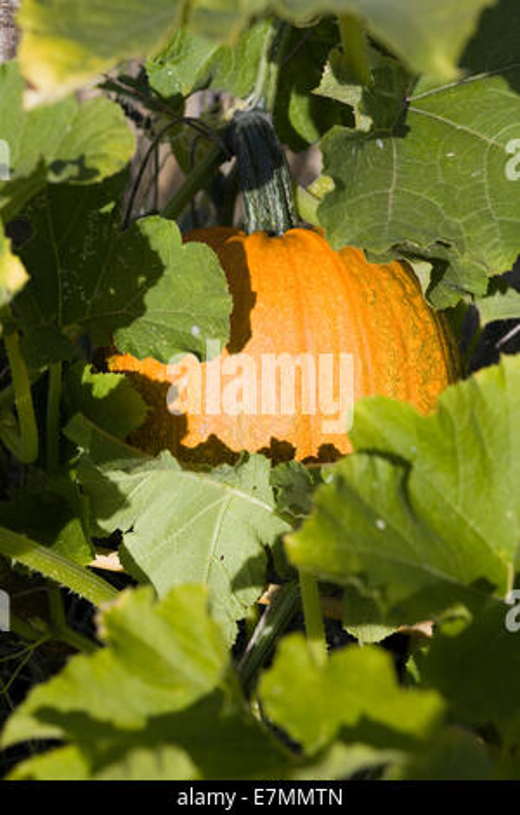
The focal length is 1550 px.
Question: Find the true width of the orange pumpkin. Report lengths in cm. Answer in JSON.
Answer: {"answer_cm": 25.0}

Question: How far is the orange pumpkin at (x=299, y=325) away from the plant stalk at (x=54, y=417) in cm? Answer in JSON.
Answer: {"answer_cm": 20.0}

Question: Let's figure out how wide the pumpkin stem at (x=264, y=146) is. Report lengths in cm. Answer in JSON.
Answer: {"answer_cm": 4.0}

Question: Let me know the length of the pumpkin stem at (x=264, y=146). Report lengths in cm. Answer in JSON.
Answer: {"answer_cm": 17.0}

